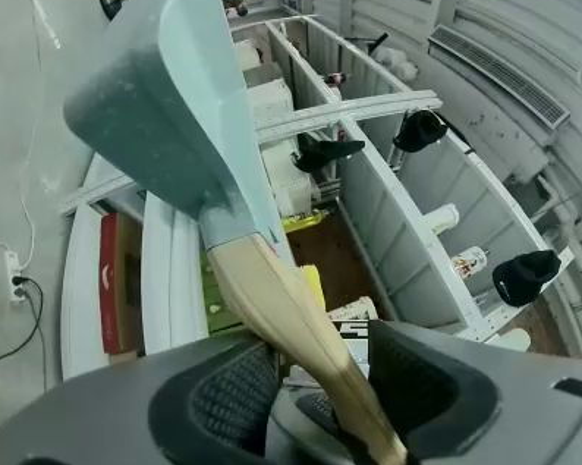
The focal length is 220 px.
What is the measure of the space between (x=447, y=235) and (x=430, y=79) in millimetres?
1749

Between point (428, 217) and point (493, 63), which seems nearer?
point (428, 217)

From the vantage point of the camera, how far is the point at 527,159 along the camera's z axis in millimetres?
953

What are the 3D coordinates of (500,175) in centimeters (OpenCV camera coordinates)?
(159.4, -42.1, 121.5)

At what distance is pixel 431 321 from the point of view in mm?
679

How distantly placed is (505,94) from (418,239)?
152.2 cm

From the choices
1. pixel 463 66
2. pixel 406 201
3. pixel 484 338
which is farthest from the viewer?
pixel 463 66

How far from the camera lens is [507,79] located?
88.8cm

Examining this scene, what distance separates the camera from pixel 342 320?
2.028ft

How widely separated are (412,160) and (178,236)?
128.9cm

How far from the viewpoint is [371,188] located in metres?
0.871

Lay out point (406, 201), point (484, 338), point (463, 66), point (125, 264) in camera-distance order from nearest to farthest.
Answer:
point (484, 338), point (406, 201), point (125, 264), point (463, 66)

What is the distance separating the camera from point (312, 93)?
115.9 cm

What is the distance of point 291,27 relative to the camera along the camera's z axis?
70.34 inches

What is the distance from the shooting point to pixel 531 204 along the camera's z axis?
1.043 metres

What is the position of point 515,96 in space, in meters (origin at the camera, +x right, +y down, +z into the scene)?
(1.480, -0.910, 0.868)

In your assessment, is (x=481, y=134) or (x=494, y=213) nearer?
(x=494, y=213)

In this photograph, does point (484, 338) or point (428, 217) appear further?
point (428, 217)

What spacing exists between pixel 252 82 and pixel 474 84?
5.646ft

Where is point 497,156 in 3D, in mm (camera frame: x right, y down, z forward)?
(1567, -570, 1197)

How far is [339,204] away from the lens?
4.731 feet

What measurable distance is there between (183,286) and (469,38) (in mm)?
2646

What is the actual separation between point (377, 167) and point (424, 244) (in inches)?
13.14
